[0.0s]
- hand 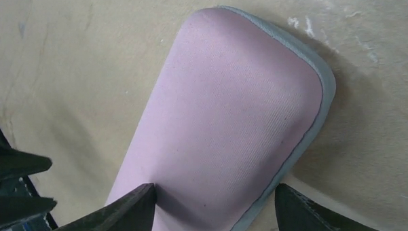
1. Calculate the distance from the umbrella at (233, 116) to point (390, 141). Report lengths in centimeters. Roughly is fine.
7
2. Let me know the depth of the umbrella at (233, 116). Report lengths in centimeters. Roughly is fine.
12
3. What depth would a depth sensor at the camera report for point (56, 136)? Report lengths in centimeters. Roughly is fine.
33
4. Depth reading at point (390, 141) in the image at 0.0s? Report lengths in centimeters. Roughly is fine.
13
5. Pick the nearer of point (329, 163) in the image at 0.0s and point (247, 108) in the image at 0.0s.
point (247, 108) in the image at 0.0s
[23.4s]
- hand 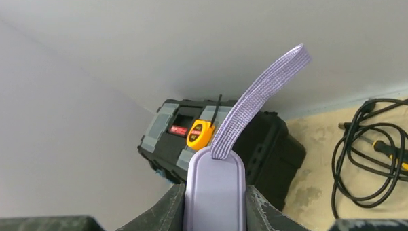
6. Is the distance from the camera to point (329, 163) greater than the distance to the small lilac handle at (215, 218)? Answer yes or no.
yes
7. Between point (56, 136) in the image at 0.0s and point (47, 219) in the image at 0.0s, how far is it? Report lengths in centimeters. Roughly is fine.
13
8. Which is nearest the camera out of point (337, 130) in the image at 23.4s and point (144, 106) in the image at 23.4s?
point (337, 130) in the image at 23.4s
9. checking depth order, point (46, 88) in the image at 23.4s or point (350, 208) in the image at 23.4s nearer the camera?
point (350, 208) in the image at 23.4s
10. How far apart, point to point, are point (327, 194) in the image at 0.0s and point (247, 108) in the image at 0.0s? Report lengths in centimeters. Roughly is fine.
7
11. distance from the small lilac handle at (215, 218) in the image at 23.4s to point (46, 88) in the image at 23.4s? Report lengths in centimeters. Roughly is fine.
90
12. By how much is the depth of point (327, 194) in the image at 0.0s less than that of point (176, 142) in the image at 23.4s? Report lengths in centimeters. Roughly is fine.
51
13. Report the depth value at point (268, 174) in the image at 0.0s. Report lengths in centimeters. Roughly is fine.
13
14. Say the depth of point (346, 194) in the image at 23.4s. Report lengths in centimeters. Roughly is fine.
49
